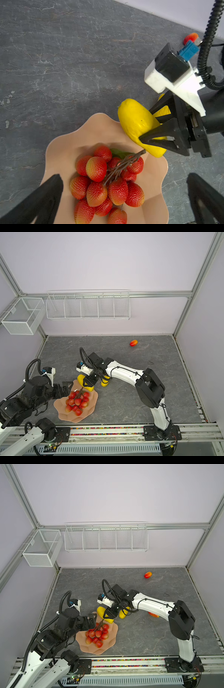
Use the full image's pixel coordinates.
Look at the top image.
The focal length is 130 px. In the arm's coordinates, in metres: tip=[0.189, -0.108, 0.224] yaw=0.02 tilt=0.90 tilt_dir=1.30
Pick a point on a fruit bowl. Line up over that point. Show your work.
Fruit bowl: pixel (76, 139)
Spot straight below the gripper: (92, 172)
Offset right in the image ≈ -0.031 m
Offset up in the image ≈ 0.057 m
Image right, in the arm's axes = (cos(yaw), sin(yaw)) = (cos(0.02), sin(0.02)) = (1.000, 0.020)
Image up, in the arm's axes = (-sin(yaw), cos(yaw)) = (-0.020, 1.000)
Move = offset right · image right + offset up · image up = -0.031 · (1.000, 0.020) + 0.057 · (-0.020, 1.000) = (-0.032, 0.056) m
Goal = tip + move = (0.189, -0.108) + (-0.032, 0.056) = (0.157, -0.052) m
Distance to move = √((-0.032)² + 0.056²) = 0.064 m
Already lined up (within 0.02 m)? 0.064 ≥ 0.02, so no
